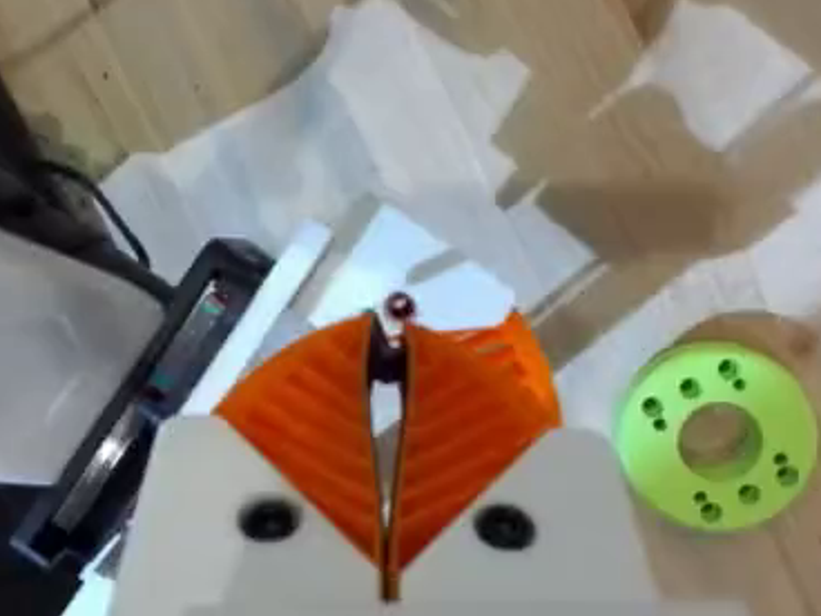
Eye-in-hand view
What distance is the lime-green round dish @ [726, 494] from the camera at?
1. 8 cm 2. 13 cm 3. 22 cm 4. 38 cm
4. 38 cm
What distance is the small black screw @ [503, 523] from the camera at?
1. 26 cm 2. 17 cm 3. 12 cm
3. 12 cm
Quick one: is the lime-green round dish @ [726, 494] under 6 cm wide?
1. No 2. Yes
1. No
